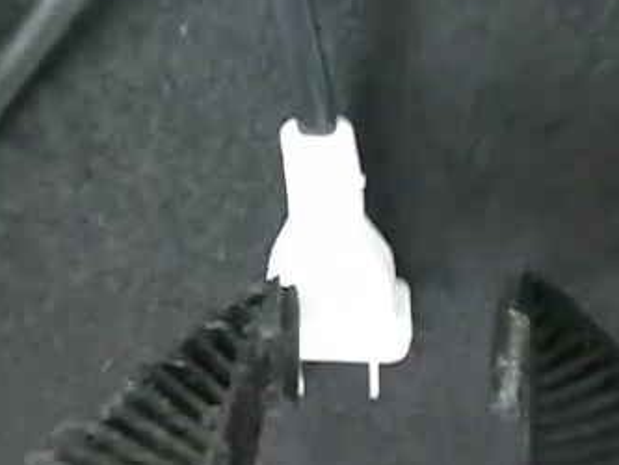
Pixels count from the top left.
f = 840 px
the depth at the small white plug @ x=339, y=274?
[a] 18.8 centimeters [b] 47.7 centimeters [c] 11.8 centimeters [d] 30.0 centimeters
[c] 11.8 centimeters

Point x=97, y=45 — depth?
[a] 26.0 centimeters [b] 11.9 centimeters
[b] 11.9 centimeters

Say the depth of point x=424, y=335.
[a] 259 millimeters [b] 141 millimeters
[b] 141 millimeters

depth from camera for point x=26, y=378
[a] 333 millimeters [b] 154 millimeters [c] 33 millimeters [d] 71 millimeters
[b] 154 millimeters

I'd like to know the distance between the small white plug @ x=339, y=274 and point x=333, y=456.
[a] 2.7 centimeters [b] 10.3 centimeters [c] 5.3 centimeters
[c] 5.3 centimeters

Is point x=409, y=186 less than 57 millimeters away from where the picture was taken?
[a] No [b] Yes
[a] No

